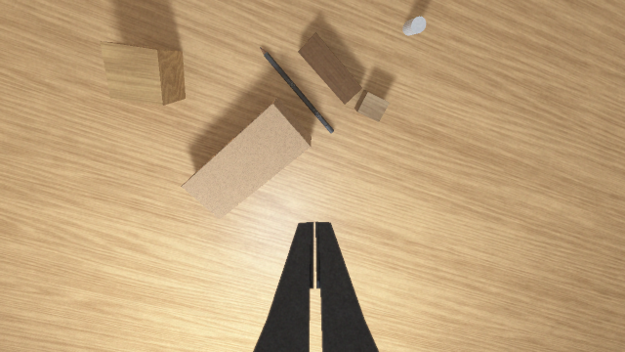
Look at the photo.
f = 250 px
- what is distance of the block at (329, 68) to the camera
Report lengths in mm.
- The camera is 326 mm from the block at (329, 68).
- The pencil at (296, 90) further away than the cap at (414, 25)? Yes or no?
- yes
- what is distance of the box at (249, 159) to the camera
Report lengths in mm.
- It's 345 mm away.
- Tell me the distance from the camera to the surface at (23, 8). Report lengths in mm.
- Its depth is about 315 mm.
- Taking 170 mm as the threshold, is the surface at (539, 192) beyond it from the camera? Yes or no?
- yes
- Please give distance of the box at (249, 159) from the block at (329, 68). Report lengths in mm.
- Just about 159 mm.
